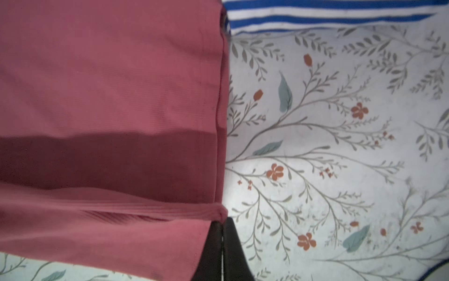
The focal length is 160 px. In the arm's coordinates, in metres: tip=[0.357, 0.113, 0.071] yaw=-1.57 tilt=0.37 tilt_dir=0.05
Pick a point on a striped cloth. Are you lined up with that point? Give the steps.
Striped cloth: pixel (253, 16)
Where the gripper would land: (222, 188)
Gap right in the picture ~ 0.021 m
Gap up in the picture ~ 0.126 m
Picture right, in the arm's axes = (cos(yaw), sin(yaw)) = (cos(-1.57), sin(-1.57)) = (0.001, -1.000)
Picture up, in the arm's axes = (-sin(yaw), cos(yaw)) = (1.000, 0.001)
Move = gap right * picture right + gap up * picture up = 0.021 * (0.001, -1.000) + 0.126 * (1.000, 0.001) = (0.126, -0.021) m
Goal = tip + move = (0.357, 0.113) + (0.126, -0.021) = (0.483, 0.092) m
Distance to move = sqrt(0.126**2 + (-0.021)**2) = 0.128 m
Lined up (within 0.02 m)? 0.128 >= 0.02, so no
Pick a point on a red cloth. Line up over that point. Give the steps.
Red cloth: pixel (114, 70)
Where the gripper would land: (222, 188)
Gap right in the picture ~ -0.088 m
Gap up in the picture ~ 0.097 m
Picture right, in the arm's axes = (cos(yaw), sin(yaw)) = (cos(-1.57), sin(-1.57)) = (0.001, -1.000)
Picture up, in the arm's axes = (-sin(yaw), cos(yaw)) = (1.000, 0.001)
Move = gap right * picture right + gap up * picture up = -0.088 * (0.001, -1.000) + 0.097 * (1.000, 0.001) = (0.097, 0.088) m
Goal = tip + move = (0.357, 0.113) + (0.097, 0.088) = (0.454, 0.201) m
Distance to move = sqrt(0.097**2 + 0.088**2) = 0.131 m
Lined up already (within 0.02 m)? 0.131 >= 0.02, so no
